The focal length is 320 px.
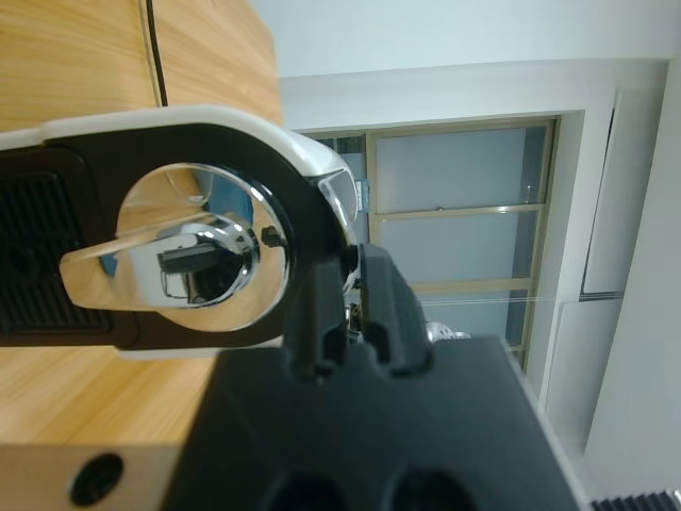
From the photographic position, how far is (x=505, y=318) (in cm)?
226.3

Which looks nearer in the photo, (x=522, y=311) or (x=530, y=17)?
(x=530, y=17)

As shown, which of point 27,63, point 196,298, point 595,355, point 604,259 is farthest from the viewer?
point 595,355

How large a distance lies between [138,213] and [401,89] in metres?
1.907

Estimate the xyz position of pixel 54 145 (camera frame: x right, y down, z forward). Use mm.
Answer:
(-109, -48, 115)

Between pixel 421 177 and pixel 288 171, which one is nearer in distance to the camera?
pixel 288 171

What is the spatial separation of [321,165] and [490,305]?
7.764 feet

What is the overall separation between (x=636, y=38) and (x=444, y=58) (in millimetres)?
902

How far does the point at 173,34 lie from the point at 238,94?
218 mm

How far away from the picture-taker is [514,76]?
5.316 feet

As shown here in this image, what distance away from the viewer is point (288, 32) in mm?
1601

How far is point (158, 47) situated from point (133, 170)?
1.140 feet

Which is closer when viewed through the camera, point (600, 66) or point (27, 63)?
point (27, 63)

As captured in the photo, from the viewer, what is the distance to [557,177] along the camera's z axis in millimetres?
1884

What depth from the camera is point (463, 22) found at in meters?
1.498

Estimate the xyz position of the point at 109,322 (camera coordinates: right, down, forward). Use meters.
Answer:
(-0.109, 0.021, 0.144)

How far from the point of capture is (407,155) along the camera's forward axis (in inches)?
78.69

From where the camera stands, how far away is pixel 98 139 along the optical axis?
0.114 m

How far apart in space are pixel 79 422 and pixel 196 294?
0.750ft

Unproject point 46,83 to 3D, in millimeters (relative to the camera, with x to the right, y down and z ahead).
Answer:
(-217, -139, 219)

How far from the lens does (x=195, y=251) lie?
10.2 centimetres

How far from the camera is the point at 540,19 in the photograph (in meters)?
1.452

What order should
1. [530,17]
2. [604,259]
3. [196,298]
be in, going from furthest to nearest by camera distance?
[604,259] → [530,17] → [196,298]
